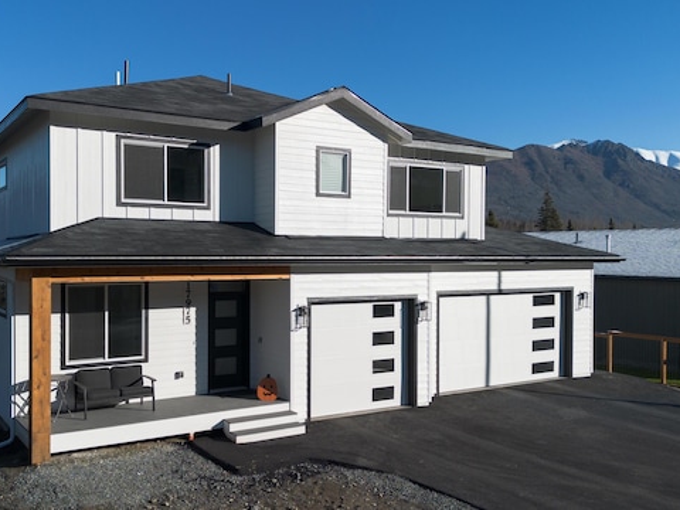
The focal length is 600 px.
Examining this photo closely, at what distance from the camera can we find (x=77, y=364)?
9966 mm

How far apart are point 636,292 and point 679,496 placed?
16808 mm

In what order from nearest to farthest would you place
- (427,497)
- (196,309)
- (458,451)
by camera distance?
(427,497) < (458,451) < (196,309)

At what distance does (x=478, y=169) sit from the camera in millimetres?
14628

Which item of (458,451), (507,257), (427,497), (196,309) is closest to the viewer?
(427,497)

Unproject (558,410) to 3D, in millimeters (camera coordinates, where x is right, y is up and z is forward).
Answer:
(4256, -3027, 12056)

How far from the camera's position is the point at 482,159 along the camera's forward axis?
48.3ft

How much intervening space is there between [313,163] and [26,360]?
6255 mm

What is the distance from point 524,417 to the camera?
11.5 meters

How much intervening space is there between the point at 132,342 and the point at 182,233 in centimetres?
213

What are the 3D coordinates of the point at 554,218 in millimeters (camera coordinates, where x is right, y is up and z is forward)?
(25670, 4347, 74129)

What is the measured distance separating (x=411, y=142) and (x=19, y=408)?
30.0 ft

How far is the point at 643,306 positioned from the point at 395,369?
14.8m

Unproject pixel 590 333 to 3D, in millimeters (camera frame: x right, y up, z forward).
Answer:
(6099, -1924, 15174)

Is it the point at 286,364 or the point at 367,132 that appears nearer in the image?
the point at 286,364

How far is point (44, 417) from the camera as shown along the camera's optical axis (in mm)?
8233

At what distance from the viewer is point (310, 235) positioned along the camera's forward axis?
38.7 feet

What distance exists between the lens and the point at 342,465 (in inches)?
338

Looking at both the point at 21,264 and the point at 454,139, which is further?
the point at 454,139

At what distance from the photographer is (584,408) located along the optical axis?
12259 mm

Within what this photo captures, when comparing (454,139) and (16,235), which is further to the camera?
(454,139)

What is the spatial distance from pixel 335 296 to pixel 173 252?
327 centimetres

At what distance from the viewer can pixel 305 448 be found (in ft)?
30.5
